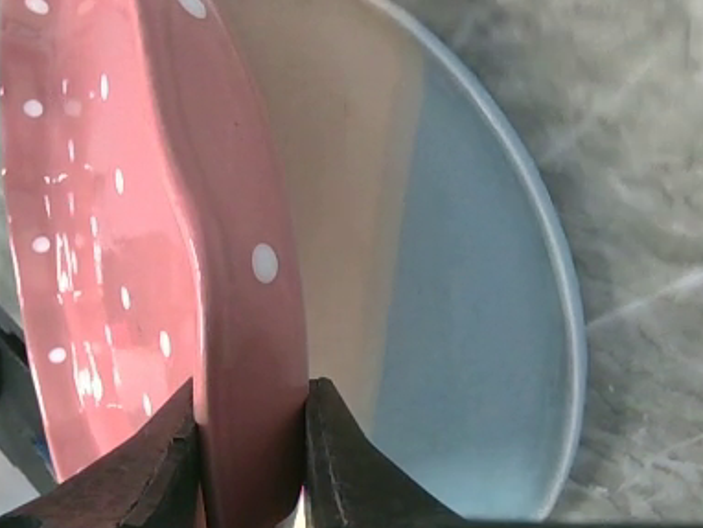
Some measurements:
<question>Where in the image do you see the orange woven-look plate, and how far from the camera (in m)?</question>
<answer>No orange woven-look plate in this image.</answer>
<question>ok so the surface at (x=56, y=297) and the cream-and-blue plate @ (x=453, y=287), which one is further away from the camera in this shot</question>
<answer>The surface at (x=56, y=297).</answer>
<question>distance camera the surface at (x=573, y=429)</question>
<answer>Around 0.194 metres.</answer>
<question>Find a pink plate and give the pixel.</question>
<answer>(x=87, y=195)</answer>
